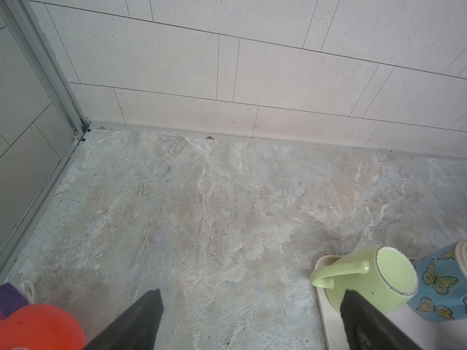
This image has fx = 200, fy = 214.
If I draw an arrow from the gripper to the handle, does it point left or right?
Right
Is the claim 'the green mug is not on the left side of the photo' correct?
Yes
